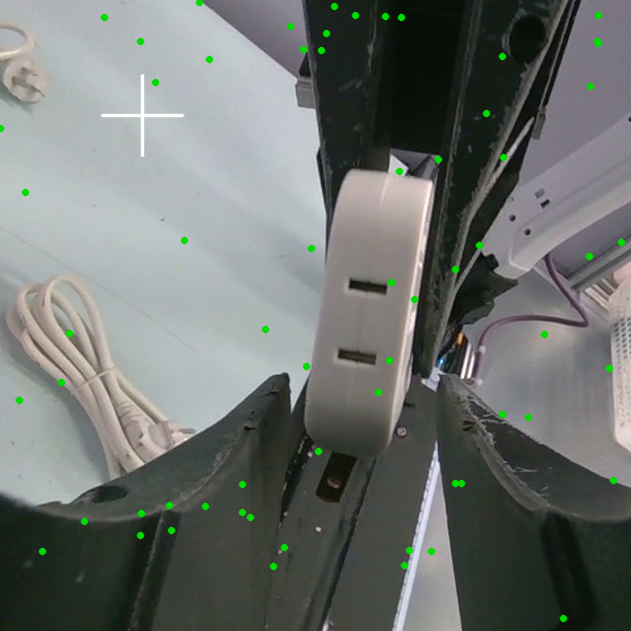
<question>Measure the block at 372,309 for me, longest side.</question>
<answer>About 54 millimetres, I think.</answer>
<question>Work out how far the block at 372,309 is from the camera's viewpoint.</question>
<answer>I'd estimate 102 millimetres.</answer>
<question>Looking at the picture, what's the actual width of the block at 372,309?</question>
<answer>Approximately 17 millimetres.</answer>
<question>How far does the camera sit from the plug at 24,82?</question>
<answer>It's about 476 millimetres away.</answer>
